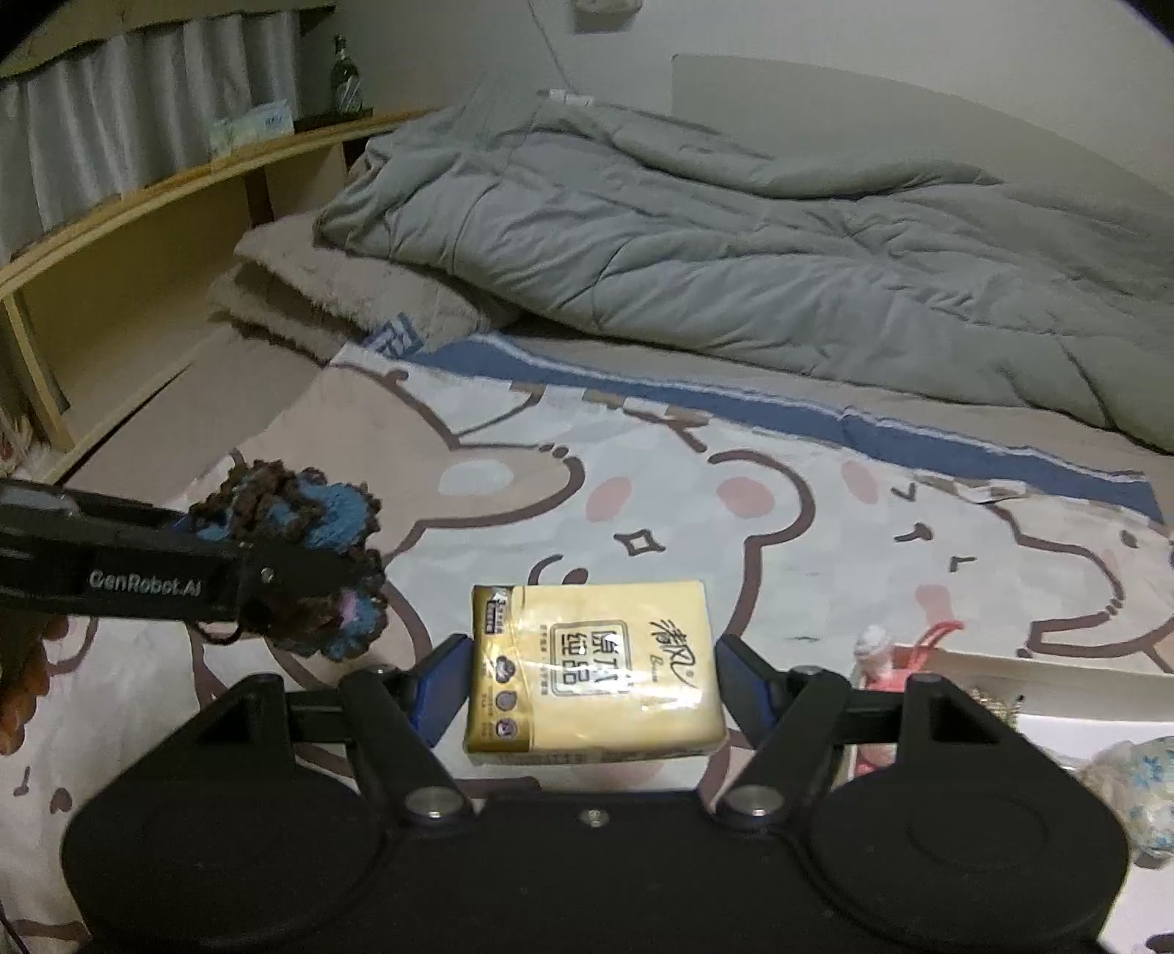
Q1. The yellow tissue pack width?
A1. 60 millimeters.

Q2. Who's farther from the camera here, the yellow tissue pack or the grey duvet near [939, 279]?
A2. The grey duvet.

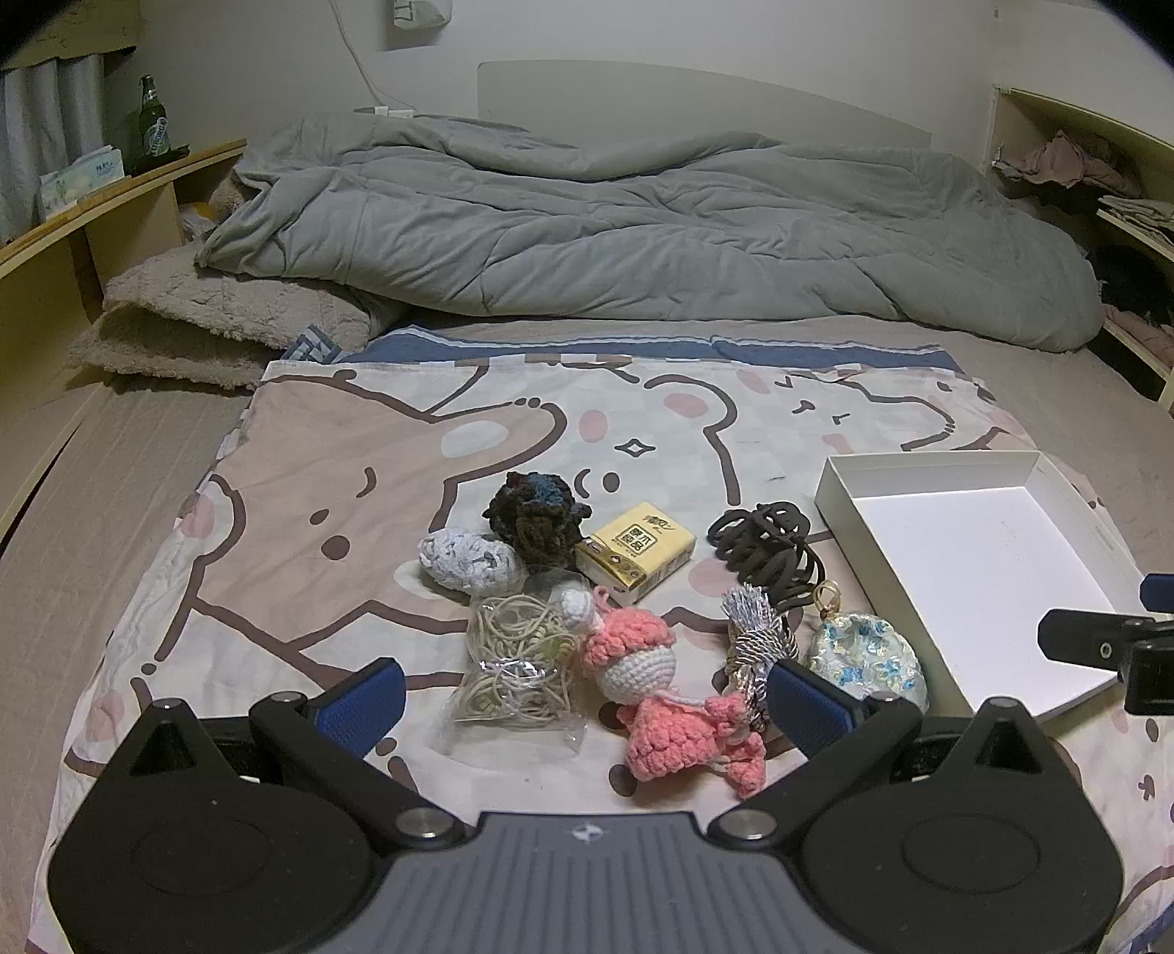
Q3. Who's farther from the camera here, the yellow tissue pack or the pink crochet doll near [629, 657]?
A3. The yellow tissue pack.

